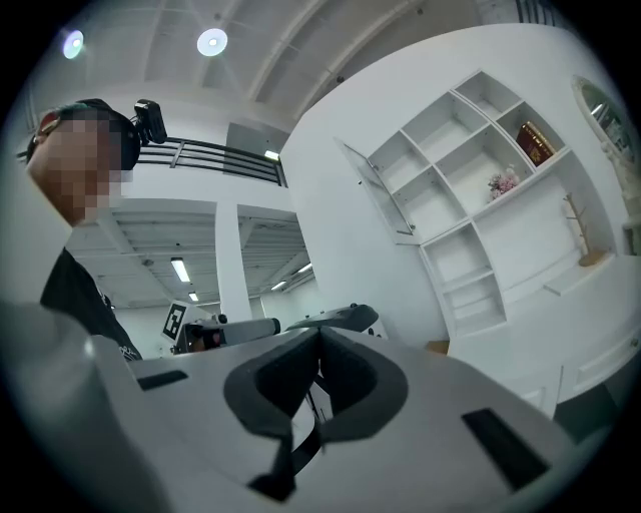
| distance camera to the spot at column 285, row 149 | 2.19 meters |
| range to the cabinet door at column 380, row 196 | 0.59 meters |
